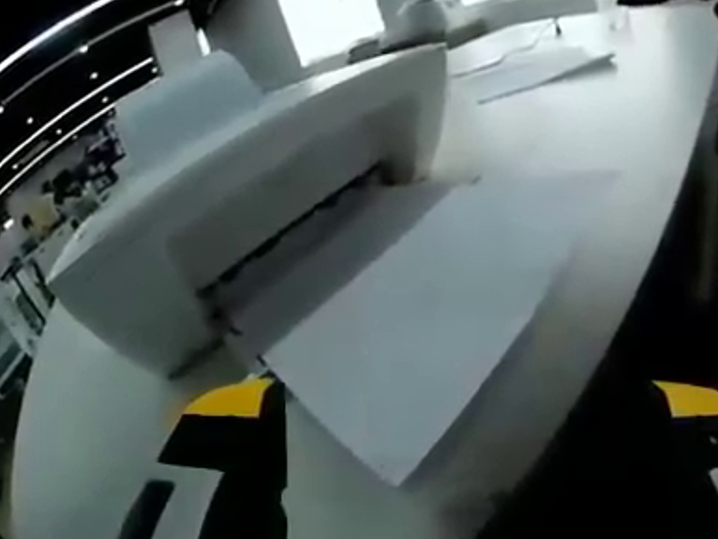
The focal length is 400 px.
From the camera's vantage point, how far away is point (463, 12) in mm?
2087

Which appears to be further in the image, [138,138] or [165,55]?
[165,55]

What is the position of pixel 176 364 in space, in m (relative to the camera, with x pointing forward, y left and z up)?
(0.328, 0.172, -0.091)

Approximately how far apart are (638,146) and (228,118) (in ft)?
1.726

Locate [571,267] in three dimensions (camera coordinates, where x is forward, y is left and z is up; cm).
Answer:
(23.4, -14.0, -0.2)

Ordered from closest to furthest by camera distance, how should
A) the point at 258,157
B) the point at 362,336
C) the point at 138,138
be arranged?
the point at 362,336, the point at 258,157, the point at 138,138

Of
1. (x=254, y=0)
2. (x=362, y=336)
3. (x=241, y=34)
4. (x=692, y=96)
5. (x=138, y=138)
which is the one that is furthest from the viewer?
(x=241, y=34)

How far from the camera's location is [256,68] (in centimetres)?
523.9

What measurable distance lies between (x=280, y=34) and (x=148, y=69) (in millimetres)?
2434

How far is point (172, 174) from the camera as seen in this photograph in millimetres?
253

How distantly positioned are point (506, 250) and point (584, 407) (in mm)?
99

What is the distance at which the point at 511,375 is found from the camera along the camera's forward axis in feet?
0.646

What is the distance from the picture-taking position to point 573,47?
750mm

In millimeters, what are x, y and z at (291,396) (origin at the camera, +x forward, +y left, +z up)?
(259, 49, -87)

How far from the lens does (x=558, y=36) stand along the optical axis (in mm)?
944

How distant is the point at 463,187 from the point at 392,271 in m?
0.105

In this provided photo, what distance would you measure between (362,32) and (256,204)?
142.99 inches

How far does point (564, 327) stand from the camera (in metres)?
0.202

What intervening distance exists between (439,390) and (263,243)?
27.1cm

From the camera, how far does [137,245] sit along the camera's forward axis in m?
0.244

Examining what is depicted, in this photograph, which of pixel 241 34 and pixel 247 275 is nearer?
pixel 247 275

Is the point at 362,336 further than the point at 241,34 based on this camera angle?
No

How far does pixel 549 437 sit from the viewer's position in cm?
15.8
